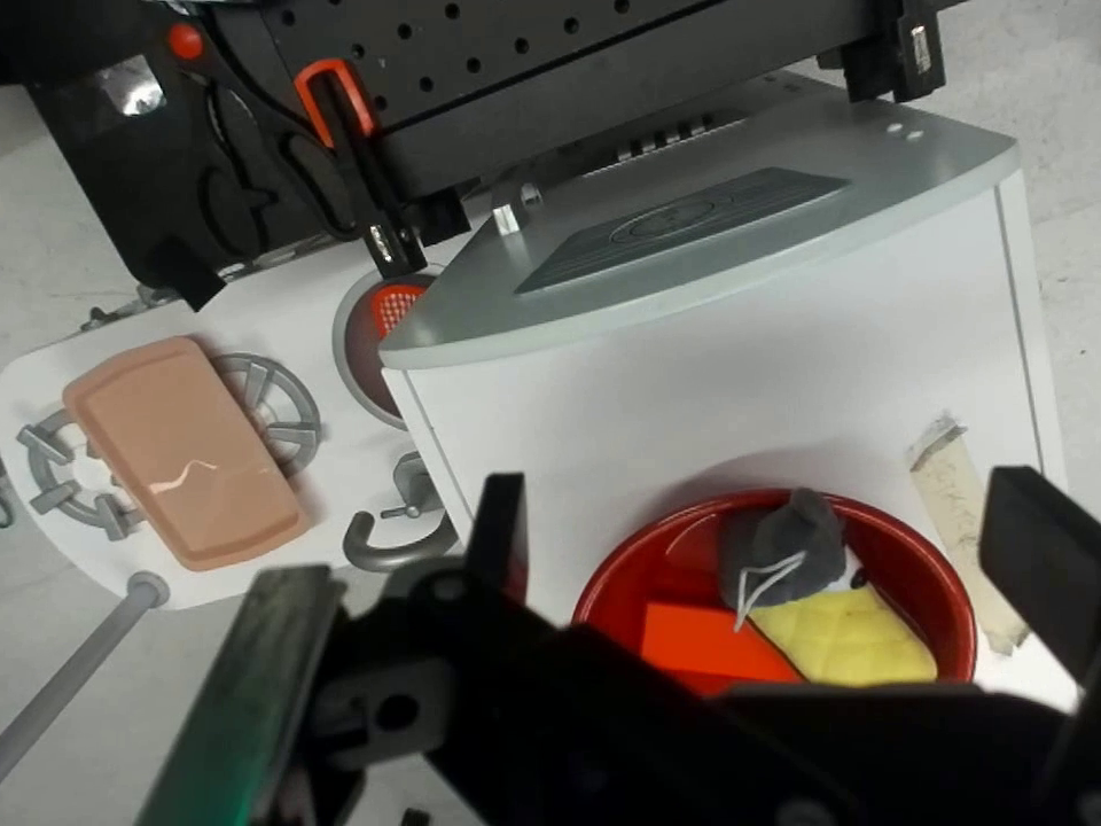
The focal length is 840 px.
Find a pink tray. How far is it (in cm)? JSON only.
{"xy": [186, 447], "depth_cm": 78.6}
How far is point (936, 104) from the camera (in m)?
1.10
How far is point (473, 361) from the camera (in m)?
0.31
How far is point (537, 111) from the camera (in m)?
0.43
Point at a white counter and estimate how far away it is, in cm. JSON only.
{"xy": [288, 316], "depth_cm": 75.8}
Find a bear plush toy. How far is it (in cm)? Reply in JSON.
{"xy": [791, 544], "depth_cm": 28.6}
